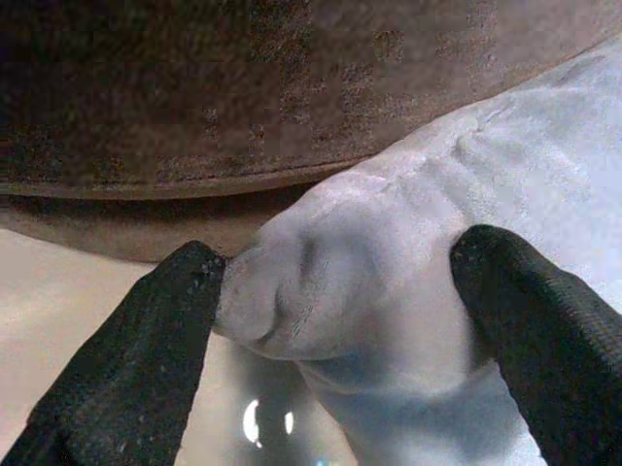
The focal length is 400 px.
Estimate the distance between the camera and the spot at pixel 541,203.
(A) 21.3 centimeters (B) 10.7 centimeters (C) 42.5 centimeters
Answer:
B
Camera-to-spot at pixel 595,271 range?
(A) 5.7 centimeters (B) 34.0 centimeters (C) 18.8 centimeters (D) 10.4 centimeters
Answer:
D
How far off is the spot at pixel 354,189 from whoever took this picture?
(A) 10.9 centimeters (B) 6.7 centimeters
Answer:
A
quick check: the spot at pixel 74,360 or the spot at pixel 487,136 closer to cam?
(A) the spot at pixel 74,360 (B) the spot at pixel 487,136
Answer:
A
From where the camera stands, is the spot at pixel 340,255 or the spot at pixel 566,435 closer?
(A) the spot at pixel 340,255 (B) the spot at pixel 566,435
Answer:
B
